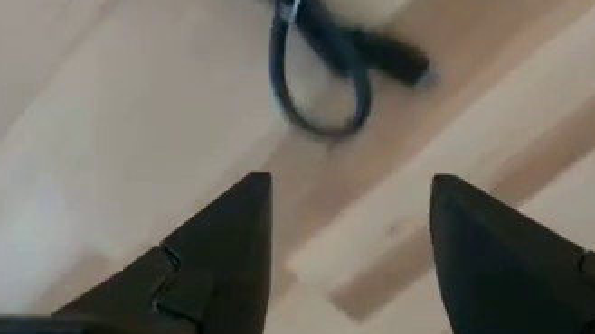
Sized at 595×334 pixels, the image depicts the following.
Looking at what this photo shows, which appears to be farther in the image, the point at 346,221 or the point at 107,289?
the point at 346,221

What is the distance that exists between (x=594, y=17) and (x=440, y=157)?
0.070 metres

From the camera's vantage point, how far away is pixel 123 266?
0.237 meters

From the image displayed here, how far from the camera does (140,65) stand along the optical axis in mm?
198

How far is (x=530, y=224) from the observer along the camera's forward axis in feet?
0.279

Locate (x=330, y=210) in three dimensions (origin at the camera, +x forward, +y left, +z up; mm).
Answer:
(223, -12, -16)

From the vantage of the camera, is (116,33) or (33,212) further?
(33,212)

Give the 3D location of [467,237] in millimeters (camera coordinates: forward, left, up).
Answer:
(88, -25, -10)

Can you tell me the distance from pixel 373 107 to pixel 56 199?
123mm

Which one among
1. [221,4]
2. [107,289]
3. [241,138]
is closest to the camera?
[107,289]

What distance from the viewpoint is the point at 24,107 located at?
0.206 metres

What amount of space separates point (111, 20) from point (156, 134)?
0.141 feet

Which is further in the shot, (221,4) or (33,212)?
(33,212)

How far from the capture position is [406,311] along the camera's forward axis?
0.245m

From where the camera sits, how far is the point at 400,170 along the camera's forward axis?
0.705 feet

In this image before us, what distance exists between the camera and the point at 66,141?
0.212 meters

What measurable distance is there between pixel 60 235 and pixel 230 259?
17.8 cm

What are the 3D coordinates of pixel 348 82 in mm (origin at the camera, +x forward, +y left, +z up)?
(199, -17, 29)

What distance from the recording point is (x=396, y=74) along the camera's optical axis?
0.632ft

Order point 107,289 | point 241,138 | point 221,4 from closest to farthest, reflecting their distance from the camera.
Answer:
point 107,289 → point 221,4 → point 241,138

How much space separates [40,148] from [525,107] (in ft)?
0.571

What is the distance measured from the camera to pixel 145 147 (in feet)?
0.696

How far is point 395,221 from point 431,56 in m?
0.065
